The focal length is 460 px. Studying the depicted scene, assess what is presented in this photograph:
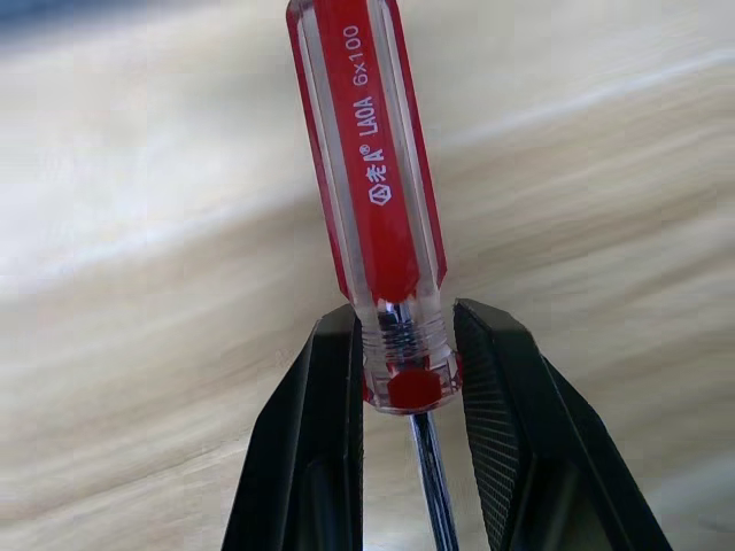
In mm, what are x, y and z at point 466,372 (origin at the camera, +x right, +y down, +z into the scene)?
(21, 19, 93)

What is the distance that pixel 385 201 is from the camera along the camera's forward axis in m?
0.089

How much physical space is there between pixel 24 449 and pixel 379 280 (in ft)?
0.477

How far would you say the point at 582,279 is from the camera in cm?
16.0

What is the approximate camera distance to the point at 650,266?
0.161 metres

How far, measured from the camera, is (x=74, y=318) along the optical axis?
163 mm

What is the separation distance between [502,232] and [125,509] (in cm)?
15.9

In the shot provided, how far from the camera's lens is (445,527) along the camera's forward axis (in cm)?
10.2

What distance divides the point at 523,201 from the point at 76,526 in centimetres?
18.9

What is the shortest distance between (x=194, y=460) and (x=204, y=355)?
1.37 inches

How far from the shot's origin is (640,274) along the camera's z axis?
16.0 centimetres

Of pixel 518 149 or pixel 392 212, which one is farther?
pixel 518 149

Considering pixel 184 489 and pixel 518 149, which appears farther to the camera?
pixel 518 149

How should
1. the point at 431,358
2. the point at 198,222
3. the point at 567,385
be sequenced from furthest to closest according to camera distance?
the point at 198,222
the point at 431,358
the point at 567,385

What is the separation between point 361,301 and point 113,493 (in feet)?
0.389

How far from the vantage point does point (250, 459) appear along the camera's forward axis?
6.3 cm

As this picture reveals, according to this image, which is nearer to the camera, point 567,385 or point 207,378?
point 567,385

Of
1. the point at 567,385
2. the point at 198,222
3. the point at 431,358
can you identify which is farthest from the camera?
the point at 198,222

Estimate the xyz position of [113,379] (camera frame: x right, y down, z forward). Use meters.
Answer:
(-0.088, 0.036, 0.157)

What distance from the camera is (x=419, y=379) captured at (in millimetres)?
96

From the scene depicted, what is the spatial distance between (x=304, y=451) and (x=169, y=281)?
4.87 inches

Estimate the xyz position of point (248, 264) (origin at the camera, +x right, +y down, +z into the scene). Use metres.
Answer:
(-0.043, -0.005, 0.167)

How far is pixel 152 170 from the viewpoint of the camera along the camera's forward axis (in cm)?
17.7
